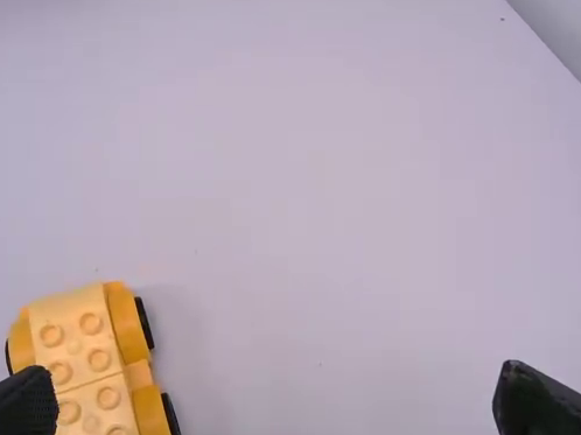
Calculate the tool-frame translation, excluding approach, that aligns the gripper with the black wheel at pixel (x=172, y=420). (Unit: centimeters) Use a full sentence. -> To line the gripper up with the black wheel at pixel (x=172, y=420) in its own frame, it should move 4.5 centimeters to the left and 9.5 centimeters down.
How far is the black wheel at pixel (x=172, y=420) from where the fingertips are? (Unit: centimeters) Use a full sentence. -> The gap between the jaw tips and the black wheel at pixel (x=172, y=420) is about 12.9 centimeters.
